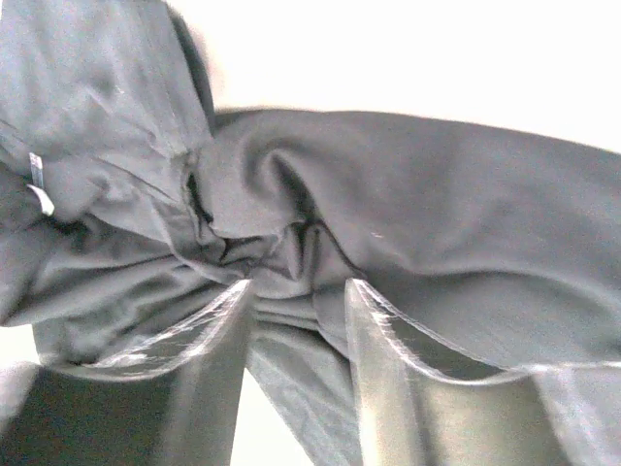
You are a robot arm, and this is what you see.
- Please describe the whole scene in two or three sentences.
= A dark grey or black piece of fabric, which appears to be a garment, lies crumpled across a bright white surface. Its folds gather near the middle, and a small white tag-like item is visible towards the left. Two gripper fingers with translucent-looking edges extend into view from the bottom.
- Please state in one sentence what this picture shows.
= The picture shows a crumpled dark grey piece of fabric, apparently a garment, lying on a white surface in front of a pair of gripper fingers.
- Would you say pixel (604, 339) lies more than 11 inches from where the camera is? Write 1 for yes and 0 for no.
= 0
- How far apart, point to point, are the black t-shirt @ (427, 222) and pixel (112, 158) in inches? Digits only.
= 8.0
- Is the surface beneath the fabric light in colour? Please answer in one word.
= Yes
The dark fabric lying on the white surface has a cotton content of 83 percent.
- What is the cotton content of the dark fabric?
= 83 percent
- How far from the camera would you say the black t-shirt @ (427, 222) is in inches? Digits only.
= 7.9
